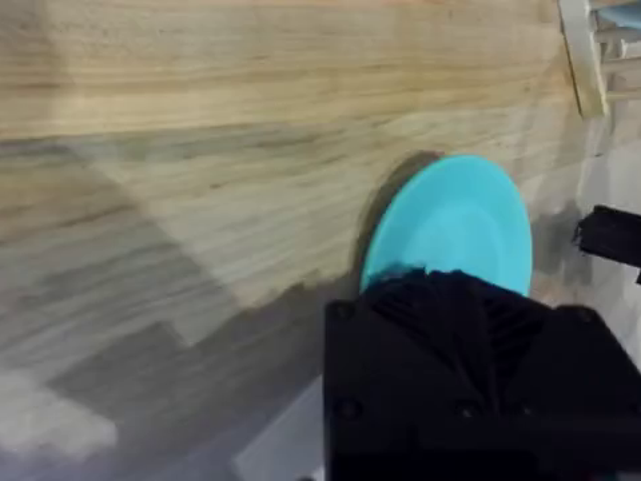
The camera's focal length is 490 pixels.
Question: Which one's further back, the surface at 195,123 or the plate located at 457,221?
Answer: the plate located at 457,221

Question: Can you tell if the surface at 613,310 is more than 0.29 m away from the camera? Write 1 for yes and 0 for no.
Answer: 1

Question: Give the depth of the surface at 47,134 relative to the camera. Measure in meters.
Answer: about 0.104 m

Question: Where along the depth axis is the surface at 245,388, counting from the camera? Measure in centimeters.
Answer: about 15.5 cm

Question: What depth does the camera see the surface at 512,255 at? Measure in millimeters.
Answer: about 243 mm

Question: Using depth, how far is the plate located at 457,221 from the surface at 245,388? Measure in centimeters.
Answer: about 12.7 cm

